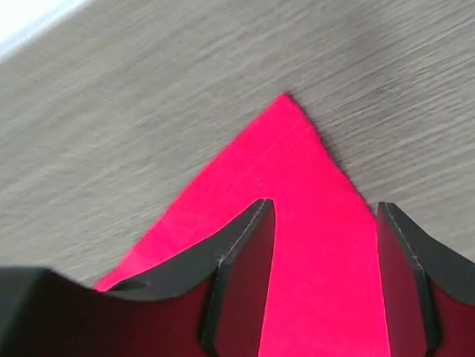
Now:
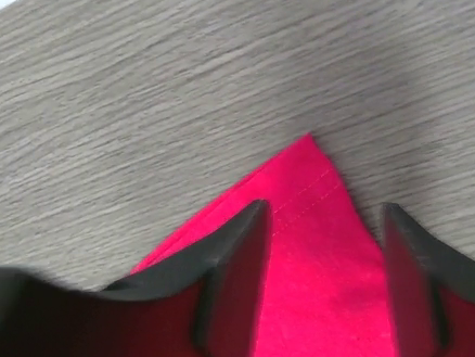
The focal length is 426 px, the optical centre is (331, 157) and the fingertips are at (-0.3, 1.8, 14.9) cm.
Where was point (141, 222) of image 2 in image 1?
[164, 178]
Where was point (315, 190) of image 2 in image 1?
[292, 134]
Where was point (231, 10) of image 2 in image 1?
[223, 6]
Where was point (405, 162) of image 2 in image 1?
[359, 106]
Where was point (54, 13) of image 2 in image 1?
[94, 22]
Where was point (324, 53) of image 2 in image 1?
[293, 31]
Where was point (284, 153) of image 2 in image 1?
[268, 110]
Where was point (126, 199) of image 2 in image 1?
[151, 160]
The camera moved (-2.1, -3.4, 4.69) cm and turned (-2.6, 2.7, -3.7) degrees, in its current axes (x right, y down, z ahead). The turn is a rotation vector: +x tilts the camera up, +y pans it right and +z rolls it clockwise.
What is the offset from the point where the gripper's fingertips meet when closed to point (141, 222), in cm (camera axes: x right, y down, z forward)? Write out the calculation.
Same point in image 1: (164, 178)
Lens distortion: small
Without the rotation = (164, 178) rotated by (2.6, -2.7, 3.7) degrees = (140, 147)
Shift in y = 147 − 222 = -75 px
Pixels from centre = 147 − 157 = -10 px
Depth = (focal length × move down − pixels from centre × move ahead) ÷ shift = (426 × (-3.4) − (-10) × 4.69) ÷ (-75) = (-1448.4 − (-46.9)) ÷ (-75) = -1401.5 ÷ (-75) = 18.7 cm
Right of the camera = (x − centre x) × depth ÷ focal length = (141 − 331) × 18.7 ÷ 426 = -8.3 cm
Down from the camera = (y − centre y) × depth ÷ focal length = (222 − 157) × 18.7 ÷ 426 = 2.9 cm
From the fingertips = (right, down, depth) − fingertips = (-8.3, 2.9, 18.7) − (-0.3, 1.8, 14.9) = (-8.0, 1.1, 3.8) cm
Between the fingers? no
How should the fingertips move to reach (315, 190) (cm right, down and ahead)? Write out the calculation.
Same point in image 1: (292, 134)
Lens distortion: small
Without the rotation = (292, 134) rotated by (2.6, -2.7, 3.7) degrees = (274, 111)
Shift in y = 111 − 190 = -79 px
Pixels from centre = 111 − 157 = -46 px
Depth = (focal length × move down − pixels from centre × move ahead) ÷ shift = (426 × (-3.4) − (-46) × 4.69) ÷ (-79) = (-1448.4 − (-215.74)) ÷ (-79) = -1232.66 ÷ (-79) = 15.6 cm
Right of the camera = (x − centre x) × depth ÷ focal length = (315 − 331) × 15.6 ÷ 426 = -0.6 cm
Down from the camera = (y − centre y) × depth ÷ focal length = (190 − 157) × 15.6 ÷ 426 = 1.2 cm
From the fingertips = (right, down, depth) − fingertips = (-0.6, 1.2, 15.6) − (-0.3, 1.8, 14.9) = (-0.3, -0.6, 0.7) cm
Between the fingers? maybe
